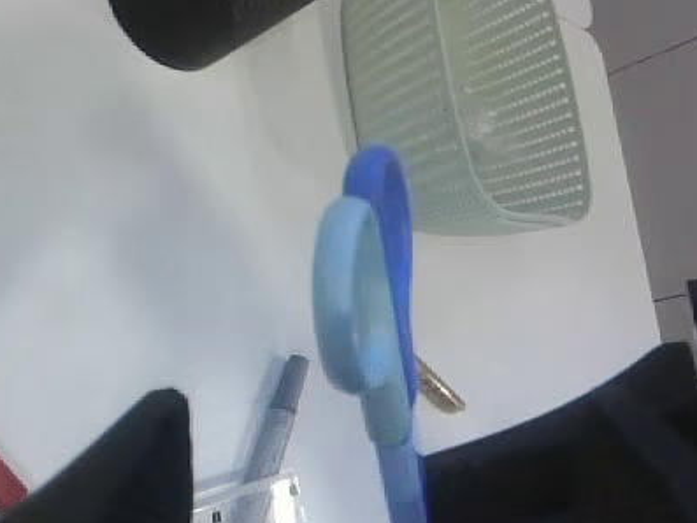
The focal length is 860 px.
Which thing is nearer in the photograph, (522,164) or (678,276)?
(522,164)

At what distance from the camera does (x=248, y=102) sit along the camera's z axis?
0.513 m

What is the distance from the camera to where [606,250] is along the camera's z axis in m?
0.799

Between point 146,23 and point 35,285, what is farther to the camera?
point 146,23

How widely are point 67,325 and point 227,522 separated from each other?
0.404 ft

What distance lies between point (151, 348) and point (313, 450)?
0.114 metres

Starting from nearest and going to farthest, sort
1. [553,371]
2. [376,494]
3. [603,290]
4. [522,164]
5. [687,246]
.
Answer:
[376,494] → [522,164] → [553,371] → [603,290] → [687,246]

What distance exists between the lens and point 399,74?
1.752 feet

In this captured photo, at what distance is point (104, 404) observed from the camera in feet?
1.322

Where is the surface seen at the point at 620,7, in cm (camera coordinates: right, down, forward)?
(45.8, -42.7, 142.7)

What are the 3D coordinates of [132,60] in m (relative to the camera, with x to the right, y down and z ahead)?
(-0.115, -0.107, 0.459)

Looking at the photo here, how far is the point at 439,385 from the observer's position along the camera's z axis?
560mm

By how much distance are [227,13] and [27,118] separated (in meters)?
0.108

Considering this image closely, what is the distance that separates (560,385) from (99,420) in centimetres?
40.2

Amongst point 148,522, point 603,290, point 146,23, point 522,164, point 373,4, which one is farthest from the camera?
point 603,290

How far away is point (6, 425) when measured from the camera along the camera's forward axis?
37.0 cm

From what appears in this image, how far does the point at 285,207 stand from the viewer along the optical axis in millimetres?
513

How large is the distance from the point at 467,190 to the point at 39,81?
0.791 ft

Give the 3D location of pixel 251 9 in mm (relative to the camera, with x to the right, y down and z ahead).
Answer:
(-48, -125, 423)

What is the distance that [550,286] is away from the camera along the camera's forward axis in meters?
0.711

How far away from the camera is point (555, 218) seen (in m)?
0.548

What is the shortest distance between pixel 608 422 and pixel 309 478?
1.280 feet

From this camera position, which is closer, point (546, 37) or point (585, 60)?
point (546, 37)
